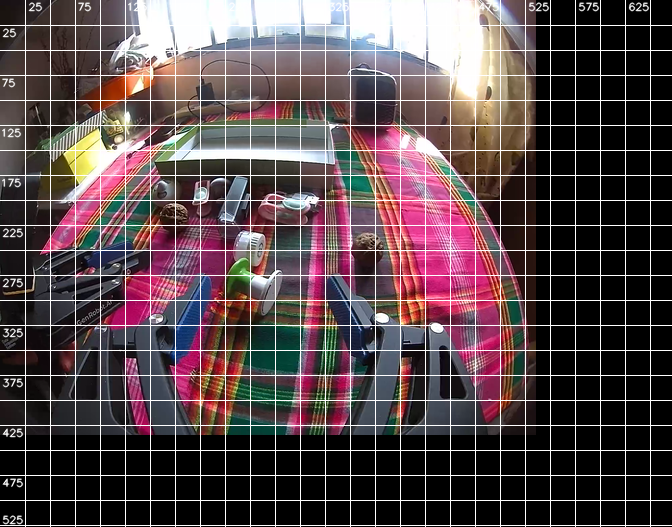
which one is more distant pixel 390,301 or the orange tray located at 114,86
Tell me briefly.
The orange tray located at 114,86.
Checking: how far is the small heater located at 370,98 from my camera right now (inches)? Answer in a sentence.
The small heater located at 370,98 sits about 12.3in away.
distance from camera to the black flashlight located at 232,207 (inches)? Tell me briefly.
Estimated at 7.4in.
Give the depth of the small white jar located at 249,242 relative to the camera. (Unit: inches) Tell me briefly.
About 6.2in.
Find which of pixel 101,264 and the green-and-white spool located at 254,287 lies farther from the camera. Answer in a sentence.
Pixel 101,264, it's more distant.
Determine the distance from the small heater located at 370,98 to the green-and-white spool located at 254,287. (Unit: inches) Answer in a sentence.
It comes to 15.8in.
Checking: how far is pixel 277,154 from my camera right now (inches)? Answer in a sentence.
It's about 11.7in away.
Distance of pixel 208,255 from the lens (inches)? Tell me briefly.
Close to 7.3in.
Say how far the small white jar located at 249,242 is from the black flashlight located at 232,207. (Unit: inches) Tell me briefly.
1.8in
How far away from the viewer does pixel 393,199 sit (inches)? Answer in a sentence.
Its depth is about 8.4in.
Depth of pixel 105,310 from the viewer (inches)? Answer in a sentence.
The camera is 3.7in from pixel 105,310.
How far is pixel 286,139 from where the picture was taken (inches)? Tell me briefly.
13.0in or so.
